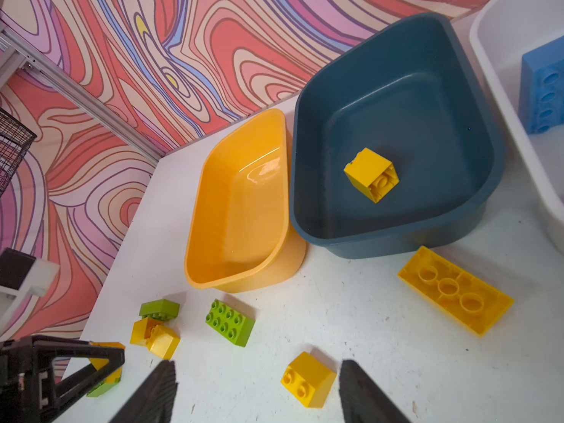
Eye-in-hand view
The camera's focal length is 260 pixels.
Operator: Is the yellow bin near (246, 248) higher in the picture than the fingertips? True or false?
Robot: True.
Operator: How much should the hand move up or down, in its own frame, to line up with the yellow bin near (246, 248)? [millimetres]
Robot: The gripper should go 107 mm down.
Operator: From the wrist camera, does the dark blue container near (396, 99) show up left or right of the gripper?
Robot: The answer is right.
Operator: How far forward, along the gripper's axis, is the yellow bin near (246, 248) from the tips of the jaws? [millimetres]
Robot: Close to 261 mm.
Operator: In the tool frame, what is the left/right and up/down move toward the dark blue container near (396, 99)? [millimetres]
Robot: It's 183 mm right and 78 mm up.
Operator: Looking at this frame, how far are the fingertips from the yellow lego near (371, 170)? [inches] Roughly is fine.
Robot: It's 9 in.
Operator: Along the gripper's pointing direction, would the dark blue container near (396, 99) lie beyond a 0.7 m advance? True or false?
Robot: false
